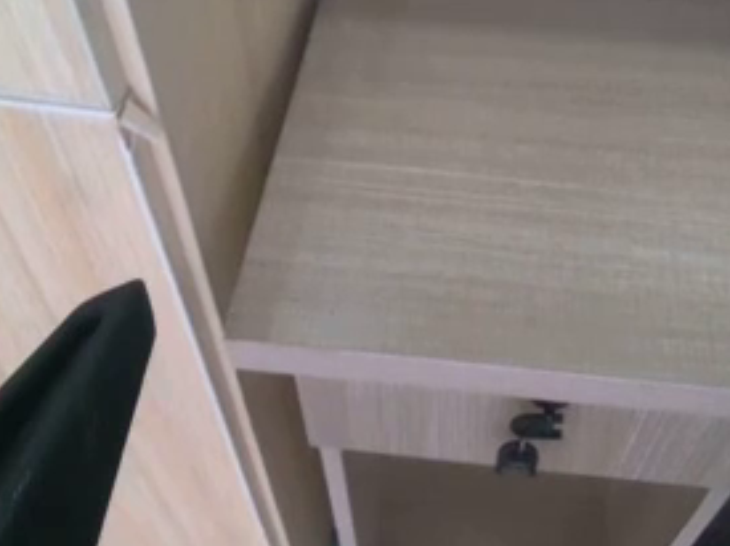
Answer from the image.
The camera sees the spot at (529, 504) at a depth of 101.0 cm.
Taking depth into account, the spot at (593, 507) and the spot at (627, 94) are 59.3 cm apart.
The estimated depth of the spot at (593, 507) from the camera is 99.9 cm.
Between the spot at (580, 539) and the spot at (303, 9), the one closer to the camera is the spot at (303, 9).
